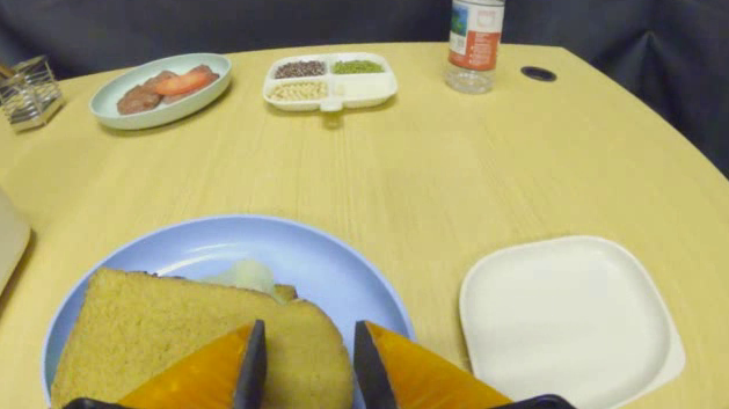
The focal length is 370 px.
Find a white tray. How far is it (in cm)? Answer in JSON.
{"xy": [349, 90], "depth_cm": 42.6}
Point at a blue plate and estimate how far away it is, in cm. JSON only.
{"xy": [189, 249], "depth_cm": 23.5}
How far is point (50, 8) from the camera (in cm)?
61.0
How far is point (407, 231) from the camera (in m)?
0.26
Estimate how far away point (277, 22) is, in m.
0.69
